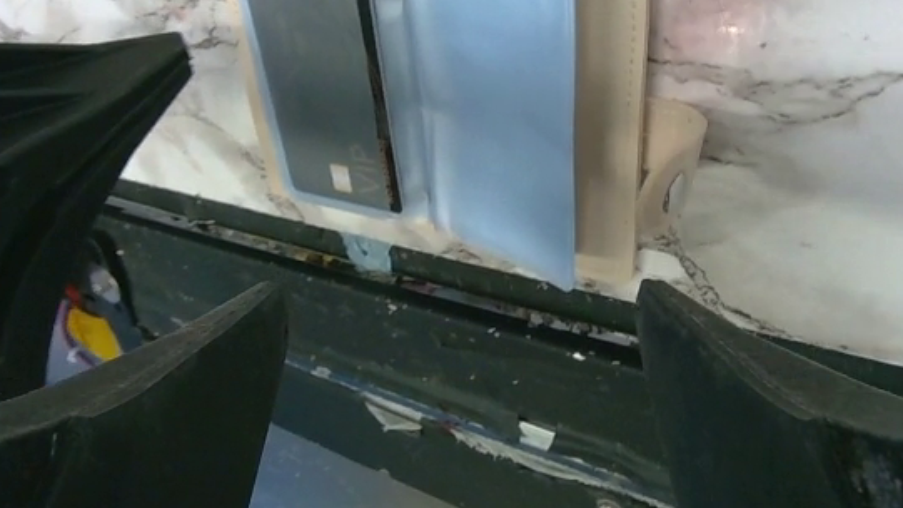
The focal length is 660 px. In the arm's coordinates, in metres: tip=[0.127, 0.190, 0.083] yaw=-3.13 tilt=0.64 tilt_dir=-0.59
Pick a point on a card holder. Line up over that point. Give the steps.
Card holder: pixel (418, 69)
Where the gripper would land: (574, 185)
Error right in the image ≈ -0.060 m
Error up in the image ≈ 0.025 m
Image right, in the arm's axes = (cos(yaw), sin(yaw)) = (cos(-3.13), sin(-3.13)) = (-1.000, -0.012)
Image up, in the arm's axes = (-sin(yaw), cos(yaw)) = (0.012, -1.000)
Move = error right × image right + error up × image up = -0.060 × (-1.000, -0.012) + 0.025 × (0.012, -1.000) = (0.060, -0.024) m
Goal = tip + move = (0.127, 0.190) + (0.060, -0.024) = (0.187, 0.166) m
Distance to move = √(0.060² + (-0.024)²) = 0.065 m
Lined up before moving (within 0.02 m)? 0.065 ≥ 0.02, so no
